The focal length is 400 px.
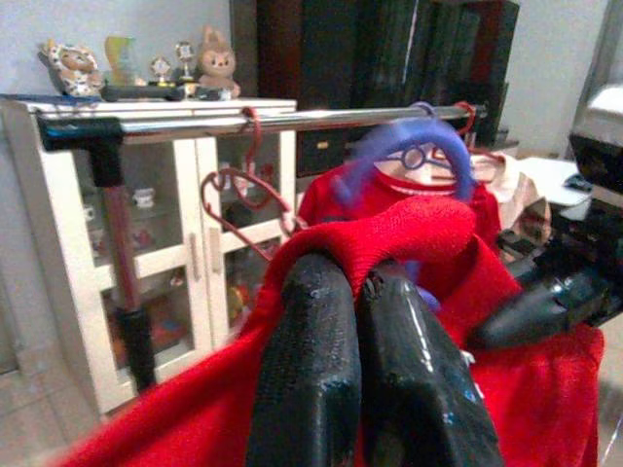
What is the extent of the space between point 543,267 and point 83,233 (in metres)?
0.906

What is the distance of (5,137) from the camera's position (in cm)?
96.3

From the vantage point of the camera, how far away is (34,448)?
0.969 m

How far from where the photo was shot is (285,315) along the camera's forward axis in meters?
0.068

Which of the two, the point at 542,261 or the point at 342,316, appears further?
the point at 542,261

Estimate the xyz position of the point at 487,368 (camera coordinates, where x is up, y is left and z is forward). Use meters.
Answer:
(-0.061, -0.080, 0.183)

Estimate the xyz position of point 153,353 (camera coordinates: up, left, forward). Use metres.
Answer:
(-0.132, 0.183, 0.446)

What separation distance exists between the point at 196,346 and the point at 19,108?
0.694 meters

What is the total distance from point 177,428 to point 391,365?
6.6 cm

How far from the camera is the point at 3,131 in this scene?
95.8 cm

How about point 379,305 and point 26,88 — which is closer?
point 379,305

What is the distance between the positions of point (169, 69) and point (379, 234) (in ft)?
4.072

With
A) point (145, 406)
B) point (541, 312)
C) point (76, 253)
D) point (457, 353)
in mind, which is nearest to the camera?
point (457, 353)

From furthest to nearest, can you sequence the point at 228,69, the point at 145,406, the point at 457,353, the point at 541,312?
the point at 228,69
the point at 541,312
the point at 145,406
the point at 457,353

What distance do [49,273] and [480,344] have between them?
3.640ft

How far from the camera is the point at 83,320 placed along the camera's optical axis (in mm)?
886

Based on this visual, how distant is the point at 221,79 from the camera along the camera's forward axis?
125.5cm

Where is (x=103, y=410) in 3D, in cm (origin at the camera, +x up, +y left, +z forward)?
(-42.0, 51.3, 95.4)

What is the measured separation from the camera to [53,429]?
1.013m

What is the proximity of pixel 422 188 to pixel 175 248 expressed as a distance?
631 millimetres

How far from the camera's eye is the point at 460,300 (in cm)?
17.4

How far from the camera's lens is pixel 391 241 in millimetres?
89

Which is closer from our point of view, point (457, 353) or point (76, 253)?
point (457, 353)
